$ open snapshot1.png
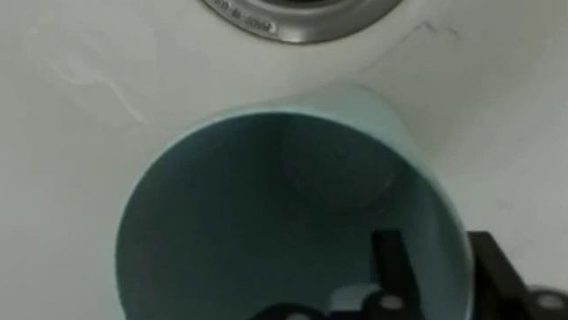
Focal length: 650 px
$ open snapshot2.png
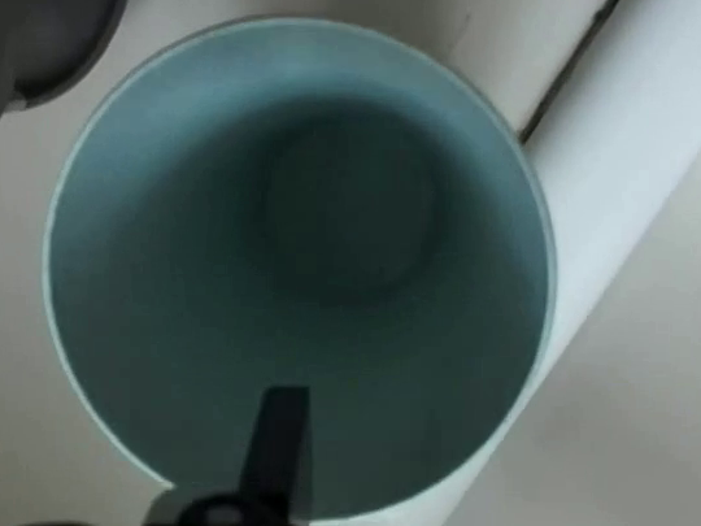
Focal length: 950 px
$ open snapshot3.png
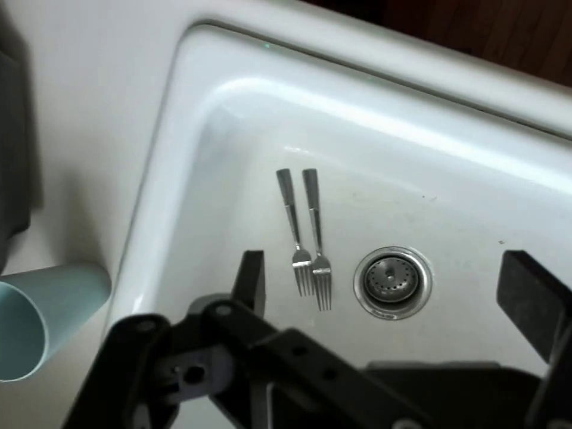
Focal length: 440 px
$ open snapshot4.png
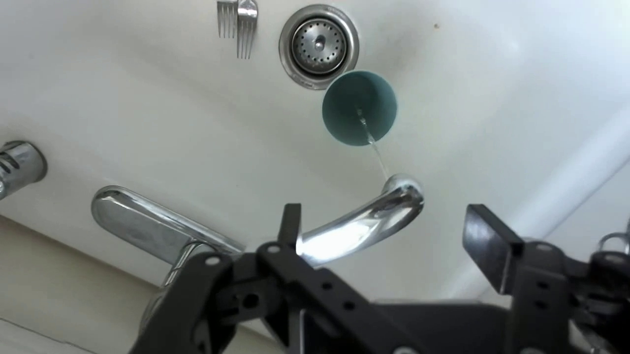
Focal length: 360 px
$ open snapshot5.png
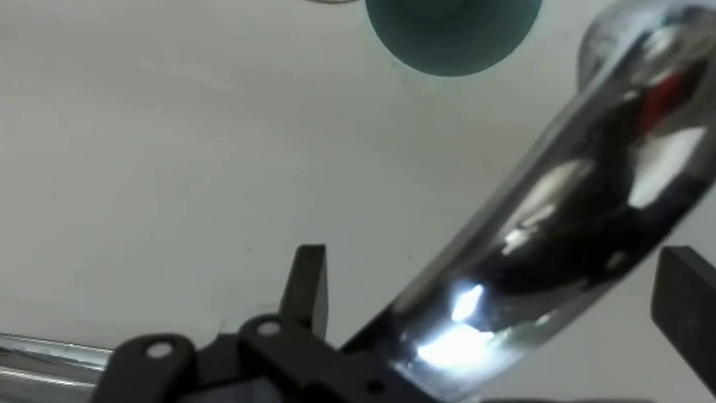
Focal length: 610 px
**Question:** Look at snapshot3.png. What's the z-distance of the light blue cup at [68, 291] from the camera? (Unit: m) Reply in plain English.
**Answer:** 0.417m from the camera.

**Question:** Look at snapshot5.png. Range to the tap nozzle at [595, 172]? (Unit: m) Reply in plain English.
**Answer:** I'd estimate 0.132m.

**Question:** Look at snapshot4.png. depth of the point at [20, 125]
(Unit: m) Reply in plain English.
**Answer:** That's 0.375m.

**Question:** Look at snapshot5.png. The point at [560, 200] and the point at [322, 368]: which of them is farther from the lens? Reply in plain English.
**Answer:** It would be the point at [560, 200].

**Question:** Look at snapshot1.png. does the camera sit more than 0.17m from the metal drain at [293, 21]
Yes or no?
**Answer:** Yes.

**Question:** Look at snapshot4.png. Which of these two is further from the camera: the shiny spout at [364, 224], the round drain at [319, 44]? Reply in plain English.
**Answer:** I'd go with the round drain.

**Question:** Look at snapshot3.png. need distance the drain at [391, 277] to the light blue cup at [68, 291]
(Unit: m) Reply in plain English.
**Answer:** Best guess: 0.435m.

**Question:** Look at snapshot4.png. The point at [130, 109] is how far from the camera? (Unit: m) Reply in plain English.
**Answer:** That's 0.519m.

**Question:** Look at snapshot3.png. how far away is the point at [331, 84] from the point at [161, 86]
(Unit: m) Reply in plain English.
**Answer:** 0.173m

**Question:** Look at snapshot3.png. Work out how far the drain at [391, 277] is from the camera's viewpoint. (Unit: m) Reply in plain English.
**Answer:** Around 0.654m.

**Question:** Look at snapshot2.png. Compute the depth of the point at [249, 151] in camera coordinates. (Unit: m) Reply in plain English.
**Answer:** I'd estimate 0.250m.

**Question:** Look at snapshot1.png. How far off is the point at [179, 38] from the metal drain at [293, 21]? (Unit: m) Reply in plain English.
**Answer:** roughly 0.051m

